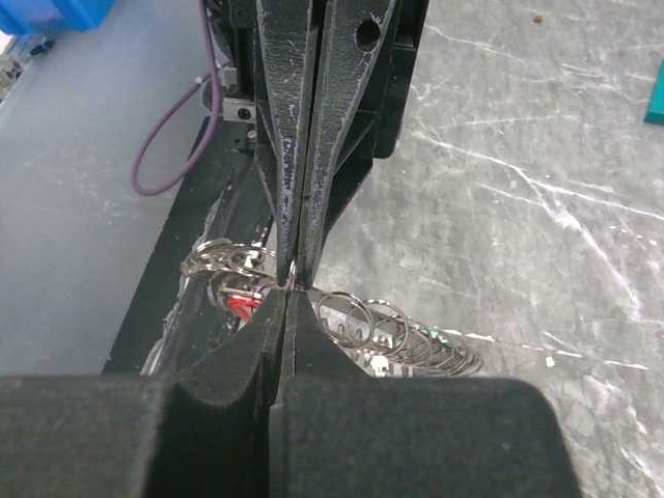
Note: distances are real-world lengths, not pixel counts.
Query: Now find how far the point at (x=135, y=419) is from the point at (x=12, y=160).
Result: ~0.708m
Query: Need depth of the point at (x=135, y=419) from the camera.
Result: That's 0.031m.
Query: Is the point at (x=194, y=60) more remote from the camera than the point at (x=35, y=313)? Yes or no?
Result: yes
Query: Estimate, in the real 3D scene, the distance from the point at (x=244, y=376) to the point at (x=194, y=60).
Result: About 0.598m, straight-line.
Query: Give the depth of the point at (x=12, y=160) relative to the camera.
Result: It's 0.583m away.
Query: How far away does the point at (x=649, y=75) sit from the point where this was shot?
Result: About 0.431m from the camera.
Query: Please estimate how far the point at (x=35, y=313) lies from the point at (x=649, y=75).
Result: I'd say 0.654m.
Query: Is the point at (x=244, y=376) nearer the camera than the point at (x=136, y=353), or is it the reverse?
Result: The point at (x=244, y=376), by the look of it.
